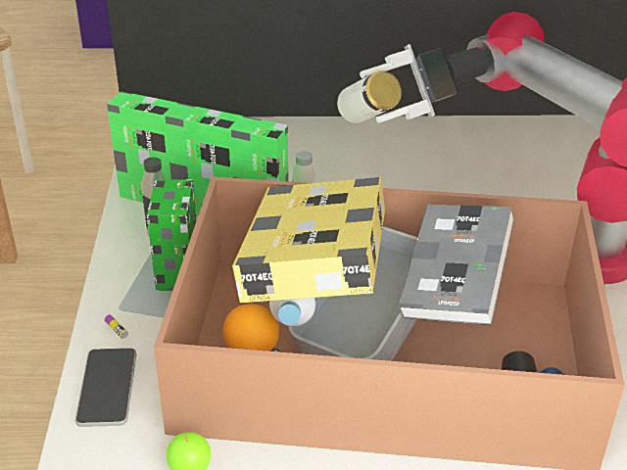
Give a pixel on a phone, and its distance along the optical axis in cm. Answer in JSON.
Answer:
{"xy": [106, 388], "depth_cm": 141.9}

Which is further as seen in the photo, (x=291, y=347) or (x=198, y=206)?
(x=198, y=206)

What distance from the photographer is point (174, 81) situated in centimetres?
200.7

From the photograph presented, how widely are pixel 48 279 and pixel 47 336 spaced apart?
0.231 metres

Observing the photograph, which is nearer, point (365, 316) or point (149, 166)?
point (365, 316)

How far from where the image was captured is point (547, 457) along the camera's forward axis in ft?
4.279

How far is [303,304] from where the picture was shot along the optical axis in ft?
4.372

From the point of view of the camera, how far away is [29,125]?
3.308m

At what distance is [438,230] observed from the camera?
1.440 meters

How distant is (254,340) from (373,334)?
18.5 centimetres

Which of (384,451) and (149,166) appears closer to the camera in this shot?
(384,451)

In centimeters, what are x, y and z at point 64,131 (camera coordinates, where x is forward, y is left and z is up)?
(327.9, 84.6, 35.1)

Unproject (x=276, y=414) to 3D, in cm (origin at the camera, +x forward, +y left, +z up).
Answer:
(130.9, 5.0, -24.4)

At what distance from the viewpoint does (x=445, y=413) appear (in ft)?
4.178

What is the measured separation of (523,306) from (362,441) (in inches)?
16.06

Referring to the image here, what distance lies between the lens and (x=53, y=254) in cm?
274.8

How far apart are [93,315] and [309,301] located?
1.349 feet

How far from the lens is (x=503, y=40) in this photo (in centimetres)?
172.4
